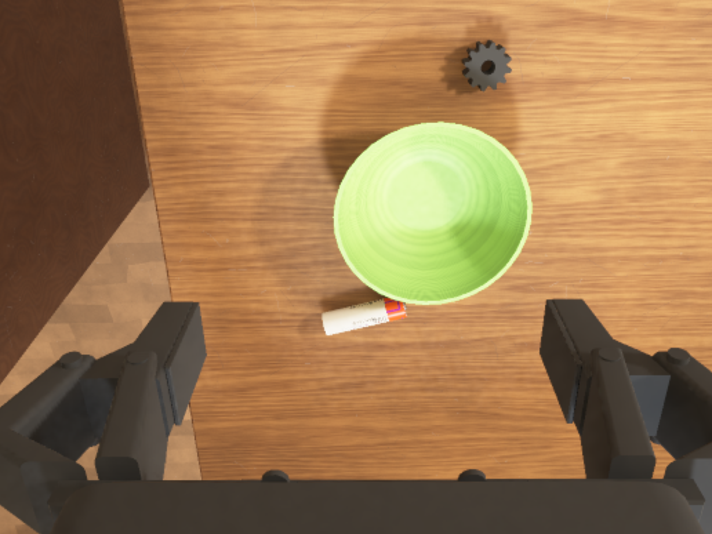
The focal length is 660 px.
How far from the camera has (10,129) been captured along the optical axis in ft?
2.880

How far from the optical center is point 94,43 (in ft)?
3.839

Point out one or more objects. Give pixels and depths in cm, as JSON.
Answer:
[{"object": "battery", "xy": [363, 315], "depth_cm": 51.3}, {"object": "gear", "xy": [493, 72], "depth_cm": 43.1}, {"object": "bowl", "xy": [432, 213], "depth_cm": 48.8}]

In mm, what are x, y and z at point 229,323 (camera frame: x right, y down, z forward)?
(-102, 46, 535)

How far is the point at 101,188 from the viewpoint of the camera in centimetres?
119.3

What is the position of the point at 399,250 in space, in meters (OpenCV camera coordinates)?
(0.033, -0.012, 0.493)

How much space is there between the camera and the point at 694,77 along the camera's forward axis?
1.468ft

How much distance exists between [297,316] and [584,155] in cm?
25.2

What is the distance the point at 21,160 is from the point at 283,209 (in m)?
0.593

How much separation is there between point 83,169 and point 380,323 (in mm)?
782

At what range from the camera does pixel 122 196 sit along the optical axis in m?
1.299

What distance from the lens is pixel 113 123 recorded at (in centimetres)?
126.0

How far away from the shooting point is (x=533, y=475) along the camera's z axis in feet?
2.025

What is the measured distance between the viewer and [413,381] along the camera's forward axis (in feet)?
1.853
